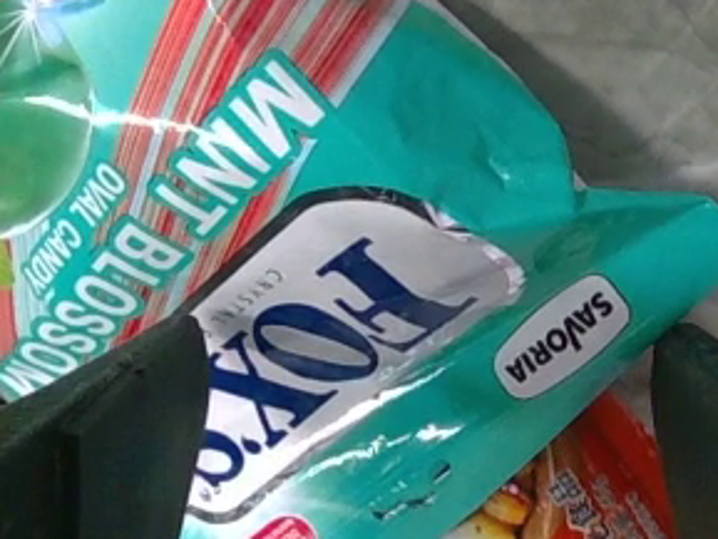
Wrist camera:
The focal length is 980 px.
Operator: How far is the spot at pixel (433, 105) from where the picture was taken (centimeters)?
Robot: 13.1
Operator: How far is the red snack packet located at (577, 532) from the spot at pixel (11, 95) (centimeters)?
Robot: 11.3
Operator: does the spot at pixel (639, 36) sit closer to the lens than the red snack packet located at (577, 532) does
Robot: yes
